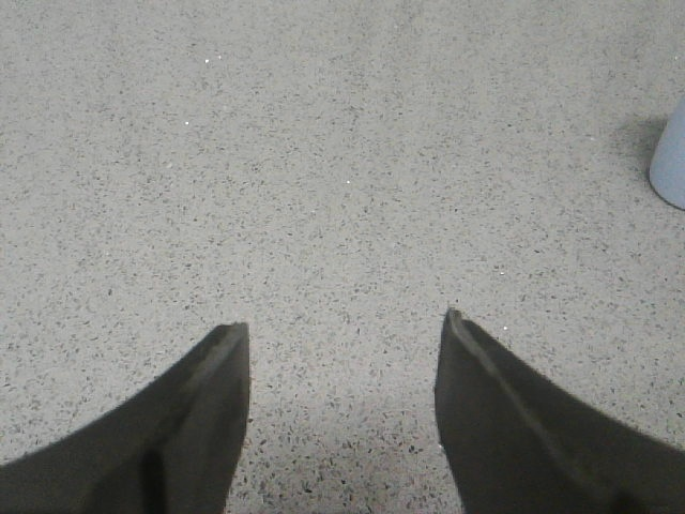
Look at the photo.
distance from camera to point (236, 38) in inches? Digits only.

18.3

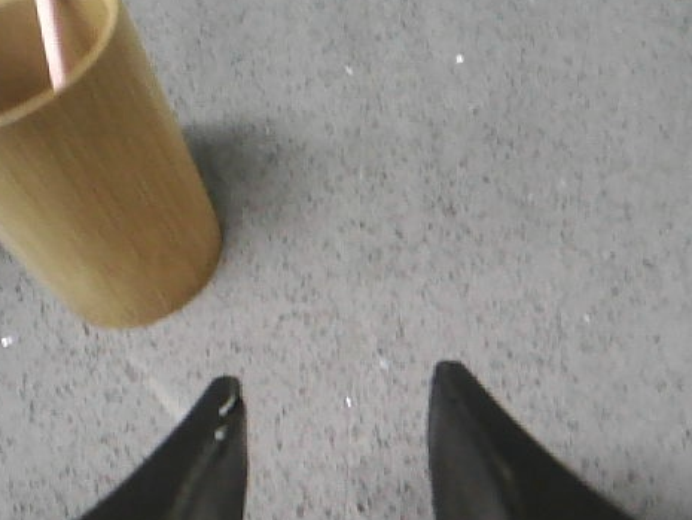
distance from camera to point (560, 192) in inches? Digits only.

13.1

